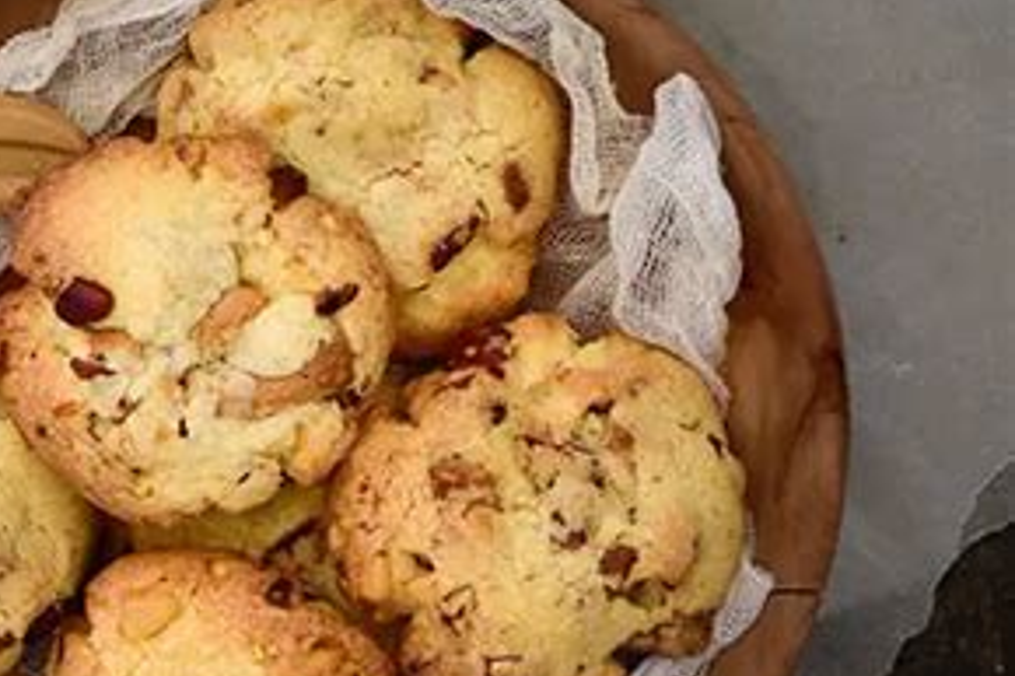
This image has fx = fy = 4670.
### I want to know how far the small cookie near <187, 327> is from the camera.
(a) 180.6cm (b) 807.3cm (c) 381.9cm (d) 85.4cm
d

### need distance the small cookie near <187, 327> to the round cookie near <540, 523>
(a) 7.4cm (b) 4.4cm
a

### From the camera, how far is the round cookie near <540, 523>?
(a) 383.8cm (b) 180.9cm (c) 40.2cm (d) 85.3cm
d

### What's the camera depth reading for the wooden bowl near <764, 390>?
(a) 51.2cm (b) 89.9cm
b

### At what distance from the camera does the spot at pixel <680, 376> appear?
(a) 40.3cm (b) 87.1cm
b

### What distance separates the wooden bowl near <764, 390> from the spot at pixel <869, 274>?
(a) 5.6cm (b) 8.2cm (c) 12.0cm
b

